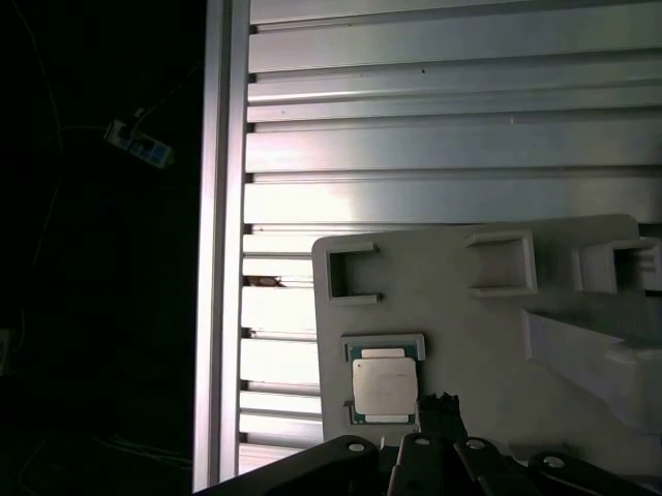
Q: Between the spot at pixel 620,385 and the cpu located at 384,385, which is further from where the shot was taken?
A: the cpu located at 384,385
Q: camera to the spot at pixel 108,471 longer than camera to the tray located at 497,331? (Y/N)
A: Y
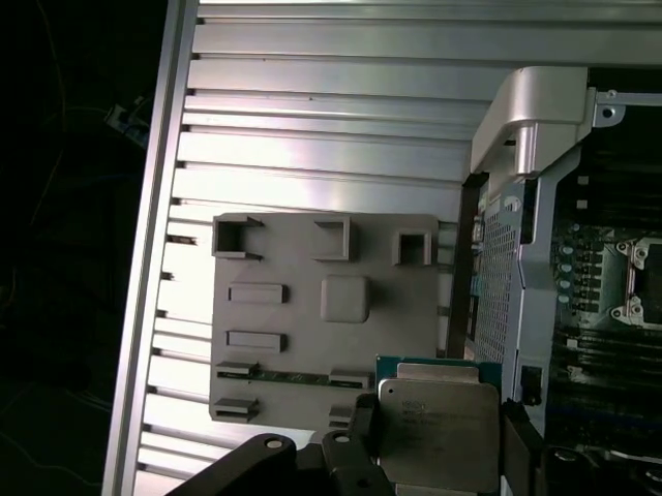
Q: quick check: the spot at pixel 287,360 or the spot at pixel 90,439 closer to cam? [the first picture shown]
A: the spot at pixel 287,360
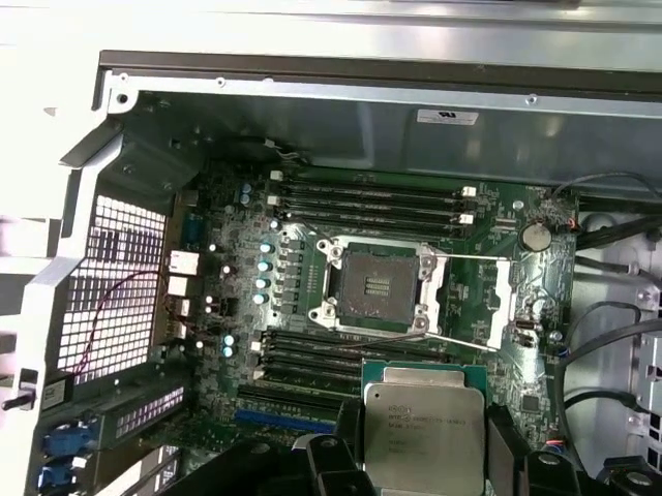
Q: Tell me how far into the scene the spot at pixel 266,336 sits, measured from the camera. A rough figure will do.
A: 31 centimeters
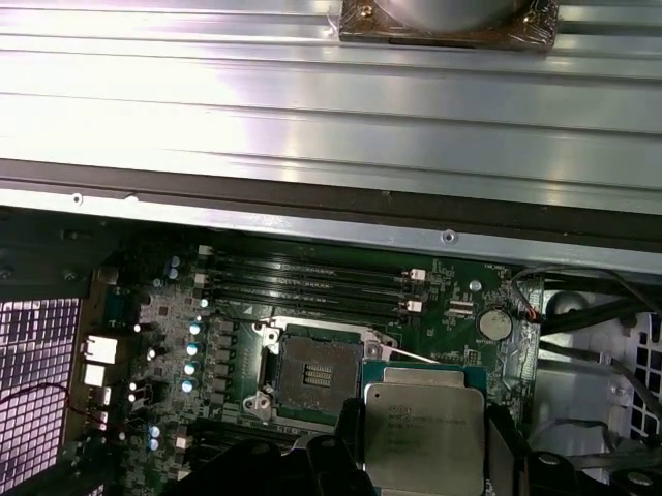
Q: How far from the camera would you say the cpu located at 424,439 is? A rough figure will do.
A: 14 centimeters
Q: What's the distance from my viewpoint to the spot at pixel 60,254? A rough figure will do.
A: 22 centimeters
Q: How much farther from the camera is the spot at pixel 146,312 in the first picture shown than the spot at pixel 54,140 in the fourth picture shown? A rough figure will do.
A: 85 centimeters
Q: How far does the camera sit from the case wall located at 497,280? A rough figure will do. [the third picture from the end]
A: 27 centimeters
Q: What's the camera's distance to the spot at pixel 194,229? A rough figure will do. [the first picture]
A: 118 centimeters
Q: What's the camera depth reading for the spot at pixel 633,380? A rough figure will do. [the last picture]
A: 25 centimeters
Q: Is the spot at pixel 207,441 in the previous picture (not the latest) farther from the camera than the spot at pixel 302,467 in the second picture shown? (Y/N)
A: Y
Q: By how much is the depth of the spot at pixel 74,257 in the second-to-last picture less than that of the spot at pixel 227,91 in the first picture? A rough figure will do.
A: 11 centimeters
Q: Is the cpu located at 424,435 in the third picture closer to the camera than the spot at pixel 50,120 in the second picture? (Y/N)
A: Y
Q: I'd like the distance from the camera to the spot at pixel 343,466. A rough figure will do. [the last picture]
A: 10 centimeters
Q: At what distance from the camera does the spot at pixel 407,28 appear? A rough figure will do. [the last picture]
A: 29 centimeters
